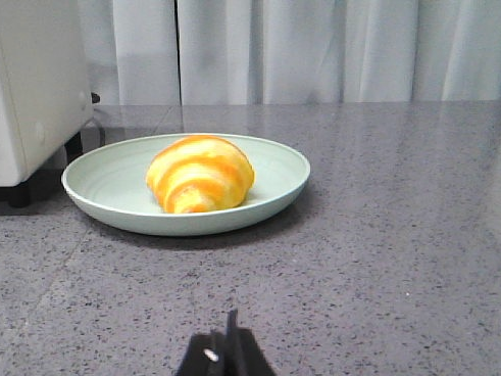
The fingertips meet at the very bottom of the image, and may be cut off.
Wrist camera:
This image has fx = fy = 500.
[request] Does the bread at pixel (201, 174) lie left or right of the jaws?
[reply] left
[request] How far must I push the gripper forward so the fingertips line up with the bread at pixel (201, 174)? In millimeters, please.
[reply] around 250 mm
